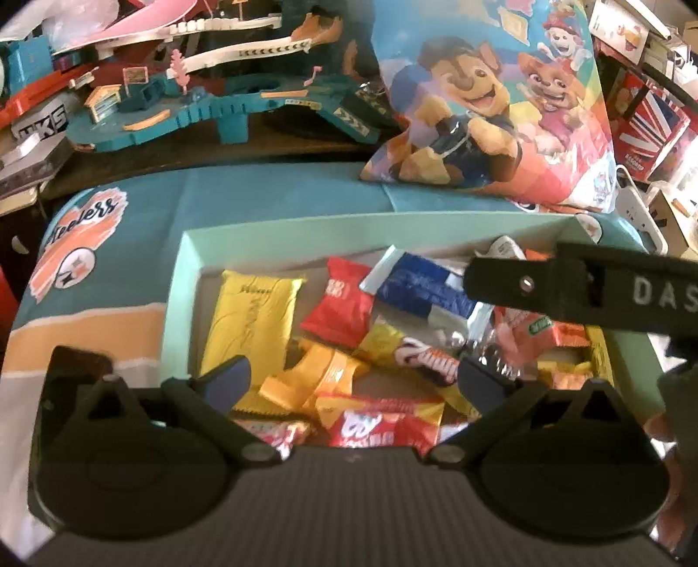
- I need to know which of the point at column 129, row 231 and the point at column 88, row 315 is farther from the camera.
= point at column 129, row 231
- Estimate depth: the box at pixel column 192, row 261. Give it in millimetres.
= 232
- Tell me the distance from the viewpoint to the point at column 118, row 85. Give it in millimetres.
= 319
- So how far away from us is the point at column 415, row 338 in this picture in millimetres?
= 229
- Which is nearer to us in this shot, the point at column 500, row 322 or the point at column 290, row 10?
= point at column 500, row 322
